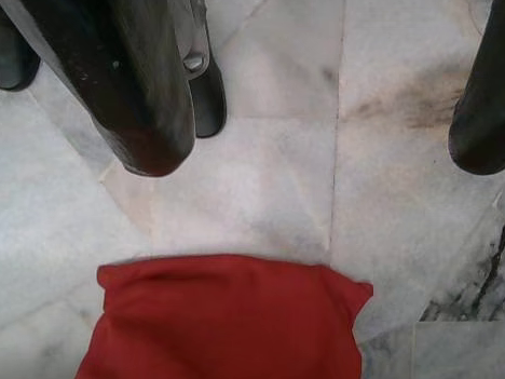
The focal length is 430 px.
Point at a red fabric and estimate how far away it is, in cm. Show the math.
Position in the image: (208, 336)
Edges: (93, 336), (352, 336)
Size in pixels = 352 - 93 = 259 px
True size ~ 33.2 cm
Depth = focal length * true size / size in pixels = 430 * 33.2 / 259 = 55.1 cm
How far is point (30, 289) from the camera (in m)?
0.610
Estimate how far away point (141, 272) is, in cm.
59.8
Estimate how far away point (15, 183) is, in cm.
59.9
